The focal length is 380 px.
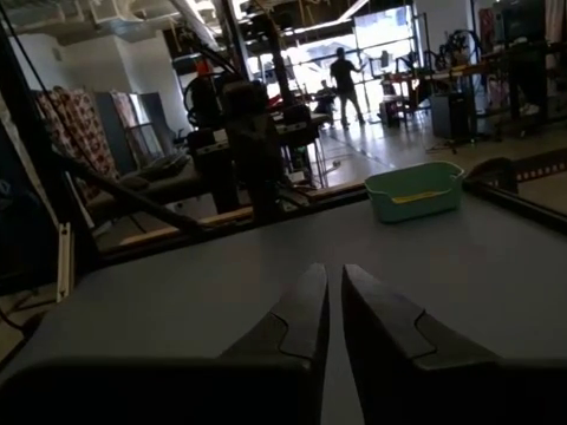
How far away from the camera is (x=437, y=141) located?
4.451 m

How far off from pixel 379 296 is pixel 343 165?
164.00 inches

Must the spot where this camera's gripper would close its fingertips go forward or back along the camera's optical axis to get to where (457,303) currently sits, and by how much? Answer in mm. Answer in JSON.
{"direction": "forward", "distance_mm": 280}

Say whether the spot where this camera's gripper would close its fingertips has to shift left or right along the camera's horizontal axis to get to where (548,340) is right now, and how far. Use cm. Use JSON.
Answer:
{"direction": "right", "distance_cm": 20.8}

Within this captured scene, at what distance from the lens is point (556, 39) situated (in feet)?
16.387

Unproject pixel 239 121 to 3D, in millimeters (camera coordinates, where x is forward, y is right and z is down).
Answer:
(584, -66, -138)

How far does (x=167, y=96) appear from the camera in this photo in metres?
4.940

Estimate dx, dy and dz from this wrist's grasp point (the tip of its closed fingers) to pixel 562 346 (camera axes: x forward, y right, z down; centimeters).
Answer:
(19.3, 21.4, 9.1)

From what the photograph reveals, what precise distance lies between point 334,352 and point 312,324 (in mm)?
320

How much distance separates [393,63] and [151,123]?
321.1 cm

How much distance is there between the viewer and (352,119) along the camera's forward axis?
5.284 meters

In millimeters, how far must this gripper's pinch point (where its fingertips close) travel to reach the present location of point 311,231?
570

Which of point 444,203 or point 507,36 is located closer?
point 444,203

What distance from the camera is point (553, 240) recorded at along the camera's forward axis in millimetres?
458

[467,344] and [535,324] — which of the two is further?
[535,324]

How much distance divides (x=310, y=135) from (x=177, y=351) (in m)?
0.364

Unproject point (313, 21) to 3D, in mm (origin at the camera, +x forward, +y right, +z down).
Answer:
(4791, 381, -2382)

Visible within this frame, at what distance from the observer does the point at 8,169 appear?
10.413 feet

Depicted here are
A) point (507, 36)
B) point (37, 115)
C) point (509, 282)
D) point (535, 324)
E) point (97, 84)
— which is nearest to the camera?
point (535, 324)

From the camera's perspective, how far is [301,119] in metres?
0.610

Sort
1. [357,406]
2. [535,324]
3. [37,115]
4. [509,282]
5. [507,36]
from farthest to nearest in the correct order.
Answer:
[507,36] → [37,115] → [509,282] → [535,324] → [357,406]

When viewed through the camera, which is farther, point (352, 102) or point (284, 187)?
point (352, 102)

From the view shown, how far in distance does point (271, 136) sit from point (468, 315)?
36.5cm

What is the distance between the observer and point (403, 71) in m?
5.011

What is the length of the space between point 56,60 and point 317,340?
5.460 m

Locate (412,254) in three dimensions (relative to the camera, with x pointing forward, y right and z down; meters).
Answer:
(0.509, 0.174, 0.056)

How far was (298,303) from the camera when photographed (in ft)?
0.260
